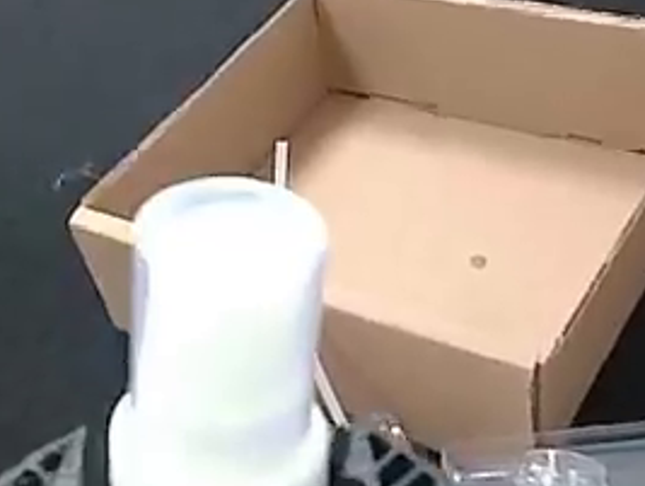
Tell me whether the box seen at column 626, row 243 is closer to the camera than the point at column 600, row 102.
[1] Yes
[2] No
[1]

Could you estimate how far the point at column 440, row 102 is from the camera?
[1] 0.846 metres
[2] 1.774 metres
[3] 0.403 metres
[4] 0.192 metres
[3]

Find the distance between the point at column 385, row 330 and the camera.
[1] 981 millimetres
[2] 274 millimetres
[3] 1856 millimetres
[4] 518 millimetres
[2]

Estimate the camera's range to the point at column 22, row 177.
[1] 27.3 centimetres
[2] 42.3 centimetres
[2]

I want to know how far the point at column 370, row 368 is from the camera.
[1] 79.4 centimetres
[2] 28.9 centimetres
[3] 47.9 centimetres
[2]

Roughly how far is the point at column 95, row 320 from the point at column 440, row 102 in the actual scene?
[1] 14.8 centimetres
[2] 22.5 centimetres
[1]

